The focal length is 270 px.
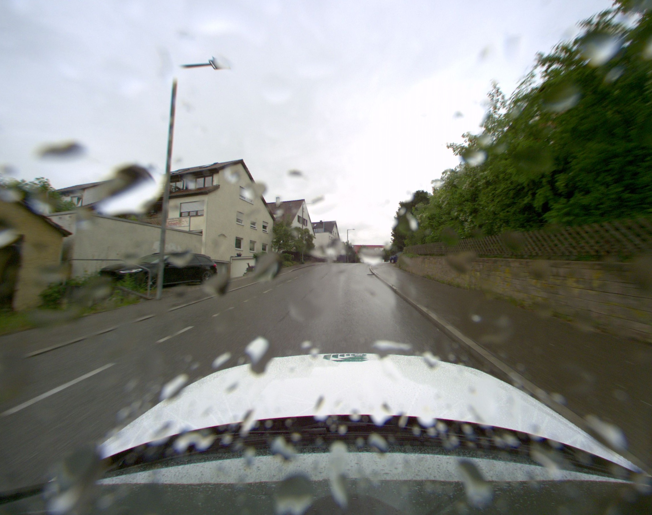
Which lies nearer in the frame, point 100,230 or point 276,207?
point 100,230

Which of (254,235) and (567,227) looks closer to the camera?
(567,227)

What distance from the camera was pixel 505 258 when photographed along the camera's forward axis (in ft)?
23.6

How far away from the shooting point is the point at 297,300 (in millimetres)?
8782

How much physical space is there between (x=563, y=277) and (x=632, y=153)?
8.11 ft

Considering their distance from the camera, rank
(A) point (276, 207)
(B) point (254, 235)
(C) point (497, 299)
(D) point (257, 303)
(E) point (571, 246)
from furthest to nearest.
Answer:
(A) point (276, 207) → (B) point (254, 235) → (D) point (257, 303) → (C) point (497, 299) → (E) point (571, 246)

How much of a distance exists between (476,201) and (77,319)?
12.2m

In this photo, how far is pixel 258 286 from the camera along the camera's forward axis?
502 inches

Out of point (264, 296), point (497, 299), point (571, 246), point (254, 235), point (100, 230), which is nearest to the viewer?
point (571, 246)

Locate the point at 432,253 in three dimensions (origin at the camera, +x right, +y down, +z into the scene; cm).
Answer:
(570, -22, 1387)

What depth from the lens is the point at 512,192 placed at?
7705mm

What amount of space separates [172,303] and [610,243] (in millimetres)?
10595

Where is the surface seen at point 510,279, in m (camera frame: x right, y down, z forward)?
(4.98, 0.58, 6.93)

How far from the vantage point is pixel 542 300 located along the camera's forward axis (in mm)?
5684

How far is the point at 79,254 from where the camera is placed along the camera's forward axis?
10308 mm

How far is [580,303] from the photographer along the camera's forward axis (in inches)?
187

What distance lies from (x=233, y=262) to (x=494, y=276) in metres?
23.5

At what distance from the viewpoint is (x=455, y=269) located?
10563 millimetres

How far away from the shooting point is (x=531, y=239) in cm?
622

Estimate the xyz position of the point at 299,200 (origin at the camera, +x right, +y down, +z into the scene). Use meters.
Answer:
(-4.84, -10.41, 49.07)

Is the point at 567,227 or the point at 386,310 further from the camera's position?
the point at 386,310

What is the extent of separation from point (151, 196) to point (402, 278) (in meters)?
24.8

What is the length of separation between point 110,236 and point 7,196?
3085 mm
